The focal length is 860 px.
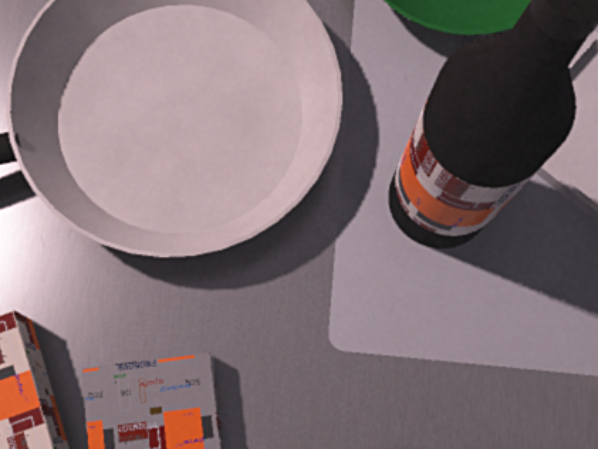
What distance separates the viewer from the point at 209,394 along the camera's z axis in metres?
0.572

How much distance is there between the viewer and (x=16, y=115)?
1.987 ft

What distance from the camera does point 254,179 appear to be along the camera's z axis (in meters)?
0.637

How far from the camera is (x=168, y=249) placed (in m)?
0.586

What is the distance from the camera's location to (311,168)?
60.6 cm

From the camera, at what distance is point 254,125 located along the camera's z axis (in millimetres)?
648

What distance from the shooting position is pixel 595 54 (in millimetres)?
672

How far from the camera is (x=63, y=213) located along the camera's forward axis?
0.585 m

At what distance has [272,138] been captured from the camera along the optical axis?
646mm

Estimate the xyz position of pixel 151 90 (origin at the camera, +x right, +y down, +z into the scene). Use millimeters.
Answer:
(-113, -103, 653)
